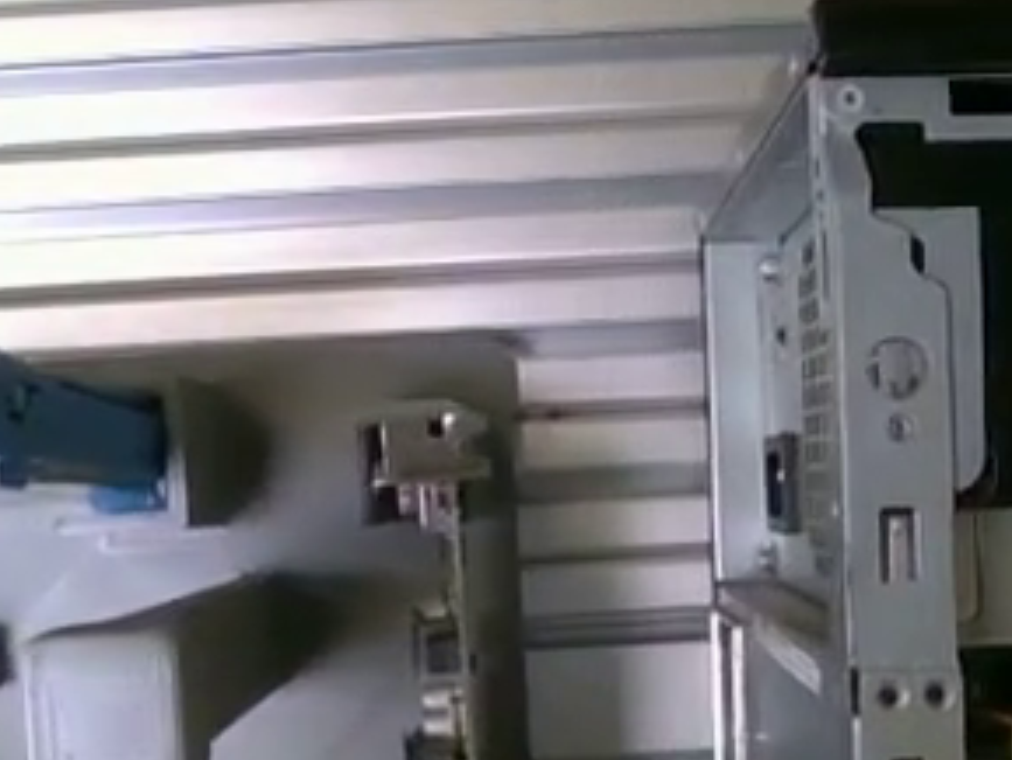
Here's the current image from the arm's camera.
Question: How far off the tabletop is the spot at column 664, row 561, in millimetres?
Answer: 0 millimeters

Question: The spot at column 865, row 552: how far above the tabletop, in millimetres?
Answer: 169 millimeters

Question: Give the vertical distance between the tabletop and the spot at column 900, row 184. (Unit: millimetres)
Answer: 167 millimeters

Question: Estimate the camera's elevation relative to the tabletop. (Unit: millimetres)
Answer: 377 millimeters

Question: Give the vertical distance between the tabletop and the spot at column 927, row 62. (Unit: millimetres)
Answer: 166 millimeters

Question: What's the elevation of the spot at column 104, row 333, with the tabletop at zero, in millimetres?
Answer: 0 millimeters

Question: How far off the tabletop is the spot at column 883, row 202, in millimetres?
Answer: 168 millimeters

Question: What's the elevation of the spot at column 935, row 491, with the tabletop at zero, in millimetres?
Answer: 169 millimeters

